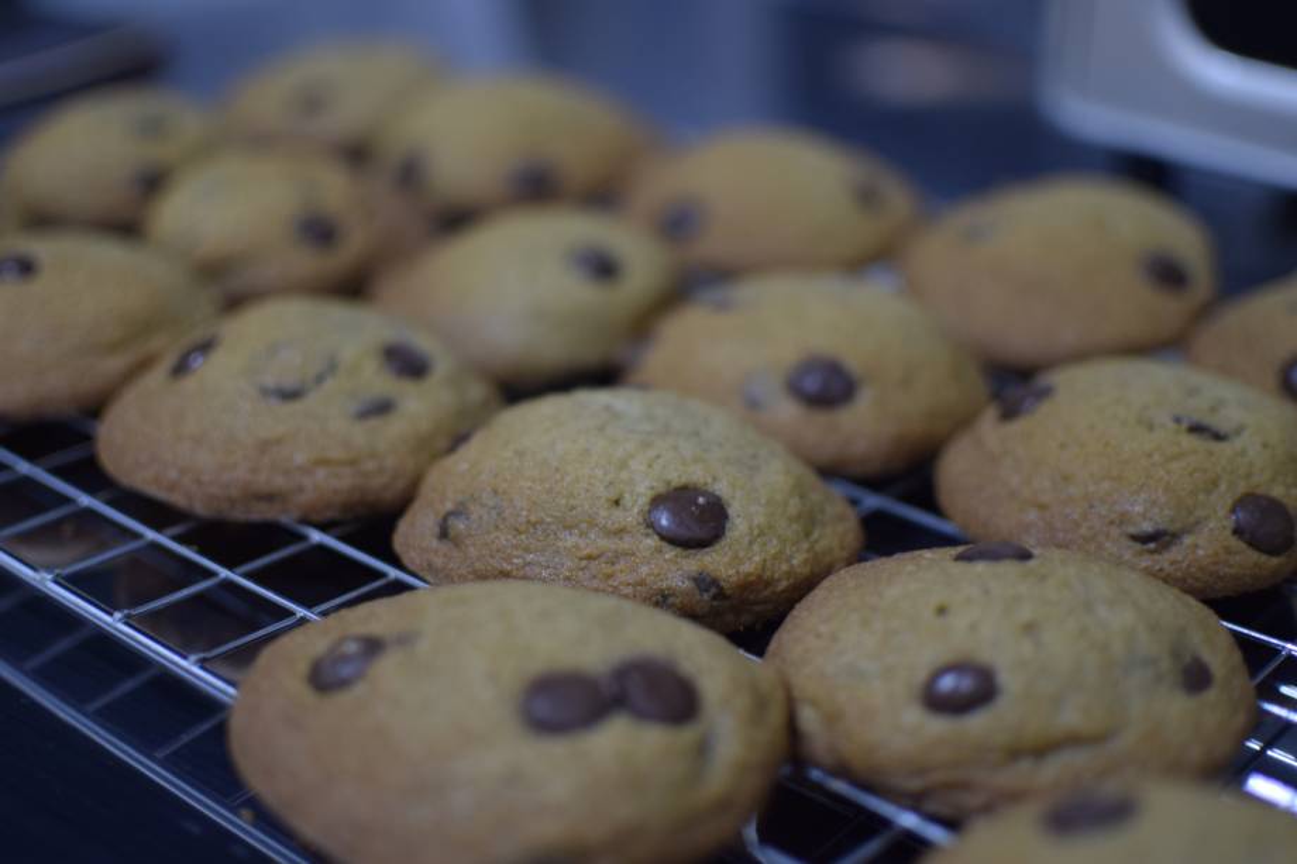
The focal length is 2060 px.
depth at the chocolate chip located at column 566, row 702 ... 9.2 inches
range to point column 1076, row 427 ... 11.8 inches
the chocolate chip cookie located at column 1007, row 677 z distance from camera ... 9.6 inches
shallower of point column 874, row 657 and point column 357, row 357 ... point column 874, row 657
estimated depth of point column 1287, row 446 ... 11.6 inches
